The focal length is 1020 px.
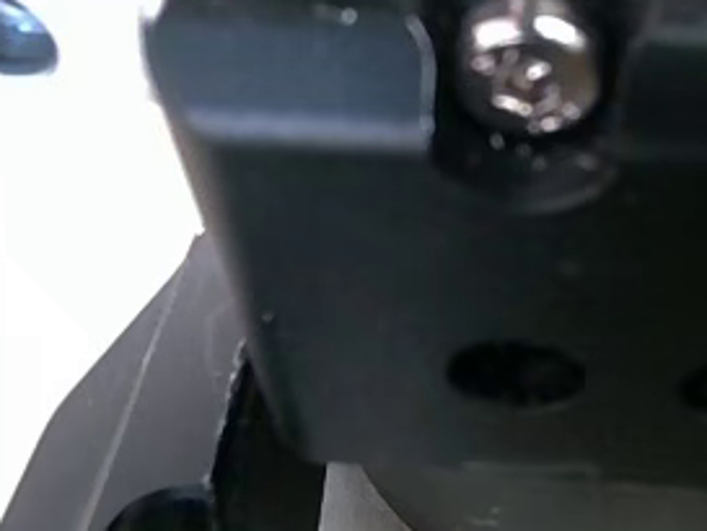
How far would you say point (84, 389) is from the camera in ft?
0.23

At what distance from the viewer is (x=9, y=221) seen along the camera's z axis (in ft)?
0.37

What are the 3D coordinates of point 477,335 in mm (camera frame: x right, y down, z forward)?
(5, 3, 44)

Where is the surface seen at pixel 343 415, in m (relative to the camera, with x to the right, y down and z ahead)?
(0.000, 0.007, 0.050)

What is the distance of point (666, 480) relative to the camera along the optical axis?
51 millimetres

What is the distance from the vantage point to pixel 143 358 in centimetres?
6.9

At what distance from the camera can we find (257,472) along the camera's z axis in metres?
0.07

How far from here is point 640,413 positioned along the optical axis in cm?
4.6

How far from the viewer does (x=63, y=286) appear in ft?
0.35

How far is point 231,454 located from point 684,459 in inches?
1.04

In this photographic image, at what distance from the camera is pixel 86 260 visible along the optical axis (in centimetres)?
10.9

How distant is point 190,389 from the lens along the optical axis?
0.07 m

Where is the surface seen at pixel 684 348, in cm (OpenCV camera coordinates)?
(1.4, 0.4, 4.3)
